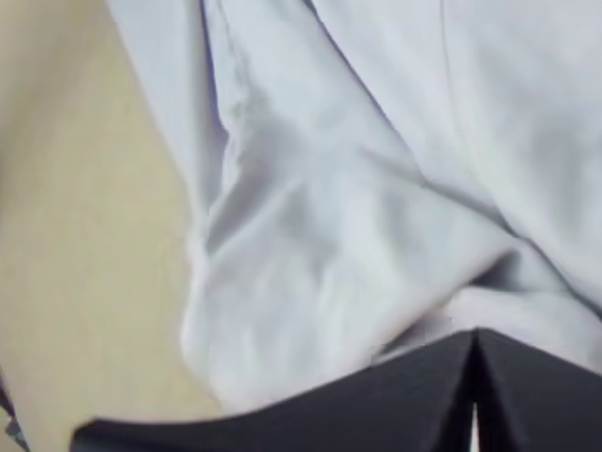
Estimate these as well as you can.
(1) depth from camera for the spot at pixel (415, 415)
Report lengths in inches. Just the number.
Solution: 2.5
(2) Which one's further back, the spot at pixel (274, 267) or the spot at pixel (198, 135)?
Solution: spot at pixel (198, 135)
(3) Is the spot at pixel (564, 103) or the spot at pixel (245, 145) the nearer one?
Solution: spot at pixel (564, 103)
(4) Estimate the distance between the camera and the spot at pixel (58, 203). Report lengths in inches. Just the number.
Solution: 15.8
(5) Tell me the distance between the camera and the spot at pixel (437, 44). Report lengths in inches. Just the number.
Solution: 6.8
(6) Find the real distance, not the image one, between the spot at pixel (198, 135) and the spot at pixel (564, 103). Report lengths in inches. Just the number.
Solution: 6.6
